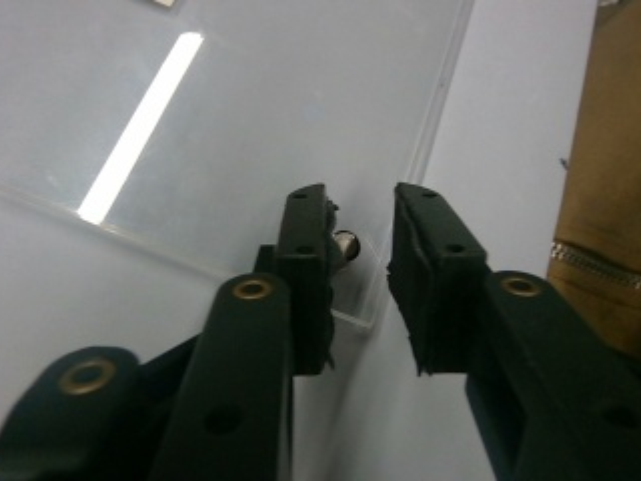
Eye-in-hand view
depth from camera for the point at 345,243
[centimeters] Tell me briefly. The point at 345,243 sits about 11.2 centimetres away.
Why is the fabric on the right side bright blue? The fabric on the right isn't blue; it's brown.
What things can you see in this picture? There are dark gripper fingers, a clear plastic tray or sheet, a small shiny metallic object, a white surface, and brown fabric with a zipper.
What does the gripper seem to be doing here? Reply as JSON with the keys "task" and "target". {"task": "appears to be grasping or positioning around a small object", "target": "small shiny metallic object near the corner of the clear plastic"}
